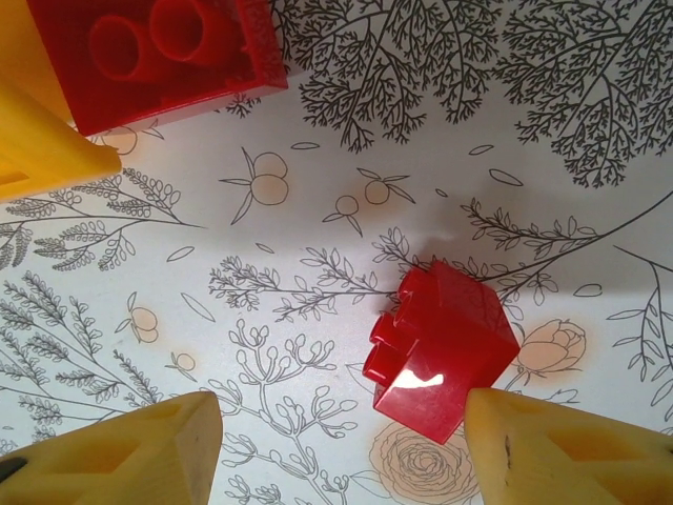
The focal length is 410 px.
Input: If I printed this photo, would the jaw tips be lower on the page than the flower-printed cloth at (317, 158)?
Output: Yes.
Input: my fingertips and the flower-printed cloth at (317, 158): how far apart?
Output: 6.4 cm.
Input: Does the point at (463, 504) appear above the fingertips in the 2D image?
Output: No.
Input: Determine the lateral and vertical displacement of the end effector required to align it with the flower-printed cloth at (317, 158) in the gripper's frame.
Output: Left by 0.7 cm / up by 4.8 cm.
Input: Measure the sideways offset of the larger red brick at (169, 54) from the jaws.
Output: Left by 3.8 cm.
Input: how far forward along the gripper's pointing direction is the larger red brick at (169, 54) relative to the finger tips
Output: 2.9 cm.
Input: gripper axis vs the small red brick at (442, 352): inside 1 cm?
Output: No.
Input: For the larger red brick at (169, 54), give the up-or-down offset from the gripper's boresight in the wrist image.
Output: Up by 7.3 cm.
